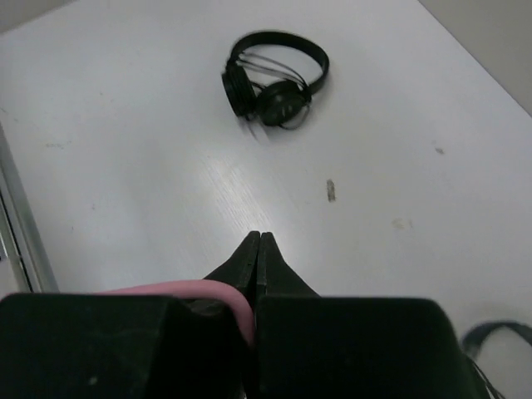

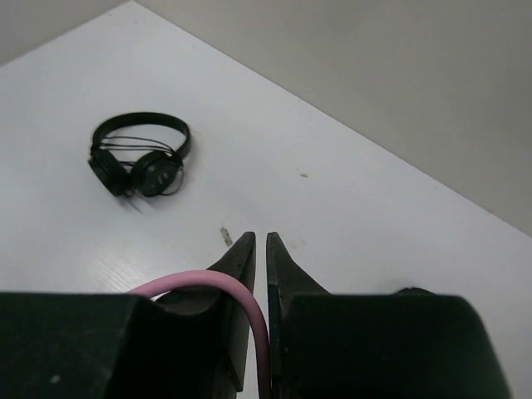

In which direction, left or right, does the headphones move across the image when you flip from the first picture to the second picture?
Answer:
left
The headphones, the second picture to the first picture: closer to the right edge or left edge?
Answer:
right edge
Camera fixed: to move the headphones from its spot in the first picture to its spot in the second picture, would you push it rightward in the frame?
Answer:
no
